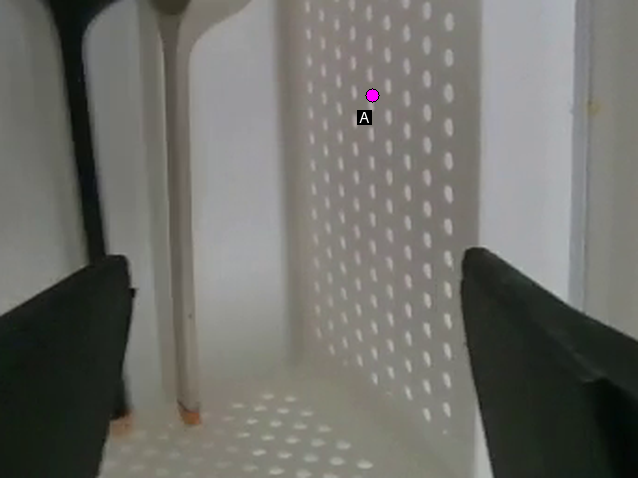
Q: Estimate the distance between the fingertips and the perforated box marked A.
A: The fingertips are 0.084 m from the perforated box marked A.
